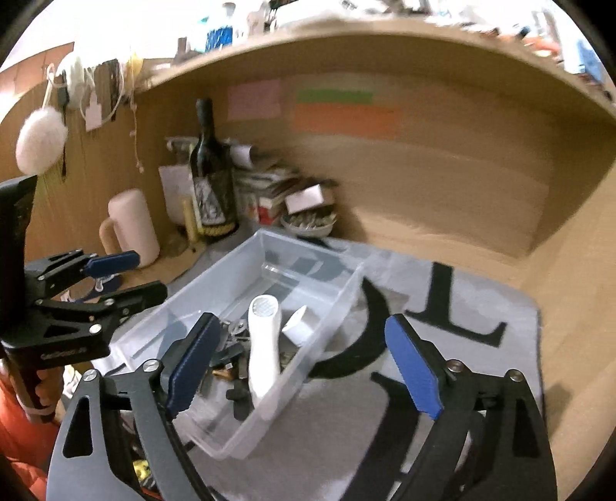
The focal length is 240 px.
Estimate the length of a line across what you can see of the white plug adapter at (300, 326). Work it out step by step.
Actual size ≈ 4.2 cm
Edge pixels: (290, 339), (313, 311)
Size in the image = √((313 − 290)² + (339 − 311)²) = 36 px
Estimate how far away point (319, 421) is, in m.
0.196
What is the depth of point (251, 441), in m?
0.157
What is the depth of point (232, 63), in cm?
24.4
